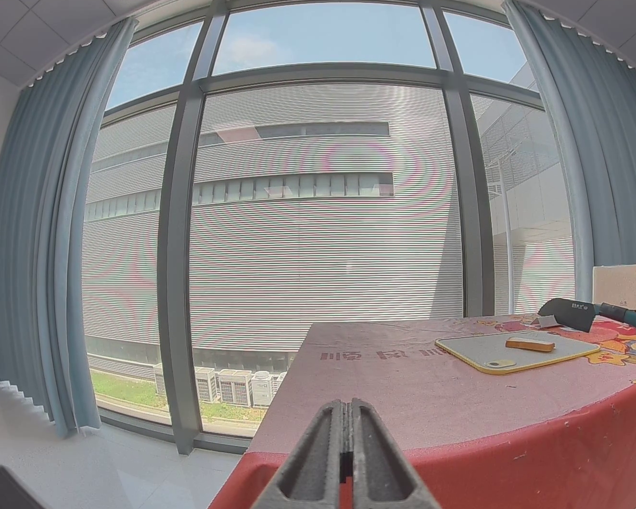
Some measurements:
> How long would a straight line from pixel (209, 237) to pixel (227, 140) be (cm)? Leave out the unit.
54
> How far away does pixel (556, 188) sit from the point where this was shot (cm)? Leave out the unit.
102
> Say how much deeper pixel (227, 140) sits than pixel (475, 228). In cm, please. Leave out the unit.
26
> In this photo, does pixel (519, 253) lie less than 200 centimeters from the point the shot was taken from?
Yes.
